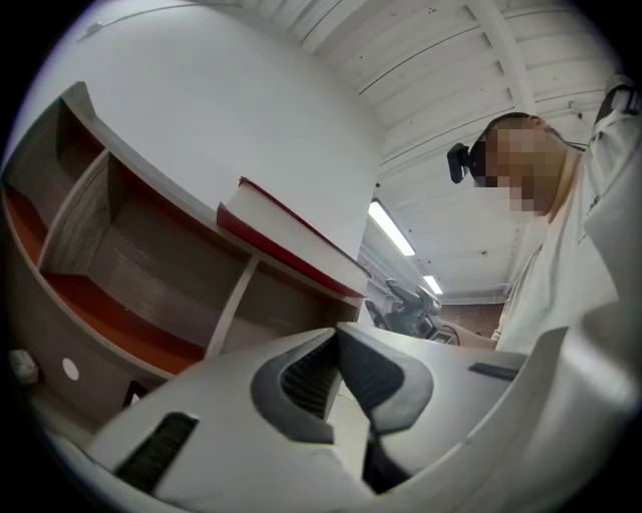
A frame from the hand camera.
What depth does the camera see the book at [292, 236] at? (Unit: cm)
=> 19.4 centimetres
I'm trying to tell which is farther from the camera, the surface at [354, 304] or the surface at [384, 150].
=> the surface at [384, 150]
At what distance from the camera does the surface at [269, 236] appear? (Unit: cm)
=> 17.6 centimetres
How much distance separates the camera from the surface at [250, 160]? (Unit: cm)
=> 33.5 centimetres
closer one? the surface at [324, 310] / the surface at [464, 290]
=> the surface at [324, 310]
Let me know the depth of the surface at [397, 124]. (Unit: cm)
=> 104.2 centimetres
